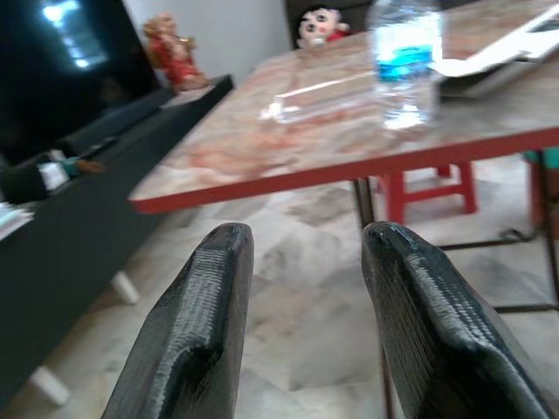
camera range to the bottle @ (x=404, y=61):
33.3cm.
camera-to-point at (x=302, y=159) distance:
41.4cm.
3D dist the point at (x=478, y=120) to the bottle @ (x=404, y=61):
10.3cm.
